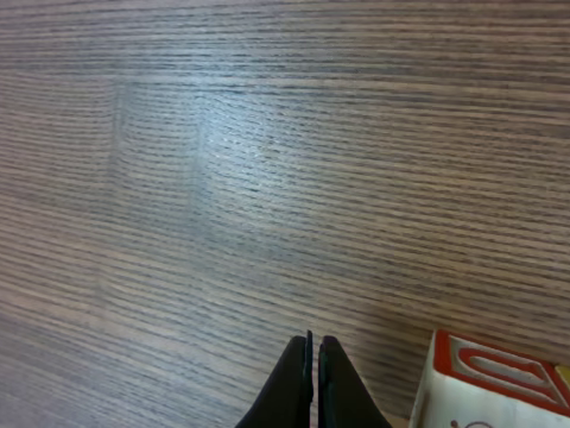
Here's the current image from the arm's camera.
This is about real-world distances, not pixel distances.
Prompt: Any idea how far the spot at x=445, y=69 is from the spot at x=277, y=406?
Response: about 9.3 cm

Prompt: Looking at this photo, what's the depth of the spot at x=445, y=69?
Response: about 10.2 cm

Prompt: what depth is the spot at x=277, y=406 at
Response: about 6.1 cm

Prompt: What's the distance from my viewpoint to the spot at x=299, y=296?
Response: about 12.1 cm

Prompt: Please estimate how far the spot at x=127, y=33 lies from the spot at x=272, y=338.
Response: about 11.8 cm

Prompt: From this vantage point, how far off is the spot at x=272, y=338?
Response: about 12.5 cm

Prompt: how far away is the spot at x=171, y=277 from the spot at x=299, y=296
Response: about 4.8 cm

